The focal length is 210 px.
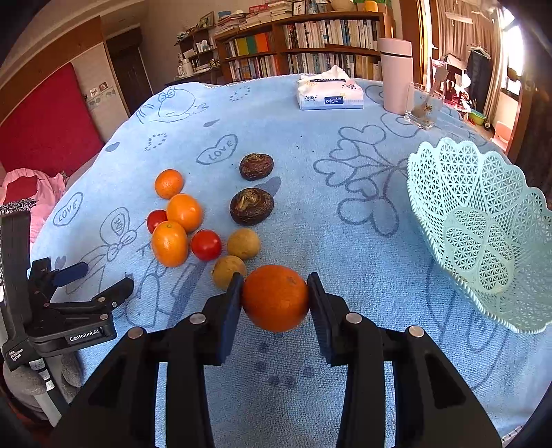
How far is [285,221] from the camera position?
0.197m

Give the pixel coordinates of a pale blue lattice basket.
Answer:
(483,221)

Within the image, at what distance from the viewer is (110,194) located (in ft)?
0.923

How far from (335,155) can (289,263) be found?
0.515 feet

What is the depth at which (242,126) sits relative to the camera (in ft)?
1.116

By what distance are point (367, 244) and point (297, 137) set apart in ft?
0.641

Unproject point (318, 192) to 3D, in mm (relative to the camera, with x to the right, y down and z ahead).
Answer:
(46, -34, 214)

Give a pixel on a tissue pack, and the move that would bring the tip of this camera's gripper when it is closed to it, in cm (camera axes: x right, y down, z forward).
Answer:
(330,94), offset (10.4, -27.9, 19.8)

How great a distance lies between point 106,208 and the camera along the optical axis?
10.34 inches

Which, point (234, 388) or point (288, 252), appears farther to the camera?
point (288, 252)

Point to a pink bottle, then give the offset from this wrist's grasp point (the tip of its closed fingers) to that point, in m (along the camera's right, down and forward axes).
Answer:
[396,76], offset (0.225, -0.312, 0.139)

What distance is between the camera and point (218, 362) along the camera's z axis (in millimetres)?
61

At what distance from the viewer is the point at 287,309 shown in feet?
0.309

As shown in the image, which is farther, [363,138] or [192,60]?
[192,60]

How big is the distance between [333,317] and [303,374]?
0.211ft

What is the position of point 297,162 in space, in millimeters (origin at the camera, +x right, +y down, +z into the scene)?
(29, -78, 252)

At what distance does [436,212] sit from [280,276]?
0.172m

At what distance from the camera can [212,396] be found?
0.102 metres

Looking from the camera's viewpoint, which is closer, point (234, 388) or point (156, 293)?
point (234, 388)

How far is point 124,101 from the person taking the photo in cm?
245.2

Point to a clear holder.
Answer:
(423, 107)
